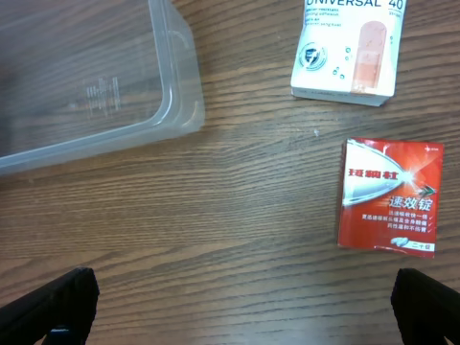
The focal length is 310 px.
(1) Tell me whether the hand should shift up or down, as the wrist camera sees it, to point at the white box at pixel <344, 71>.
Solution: Up
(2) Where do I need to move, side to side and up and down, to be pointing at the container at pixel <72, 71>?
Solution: Left by 18.7 cm, up by 3.0 cm
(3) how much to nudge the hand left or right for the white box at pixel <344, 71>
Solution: Right by 7.9 cm
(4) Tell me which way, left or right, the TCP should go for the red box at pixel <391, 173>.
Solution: Right
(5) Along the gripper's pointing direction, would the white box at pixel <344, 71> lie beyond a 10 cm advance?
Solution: Yes
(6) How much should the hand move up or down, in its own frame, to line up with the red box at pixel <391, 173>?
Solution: Down by 2.9 cm
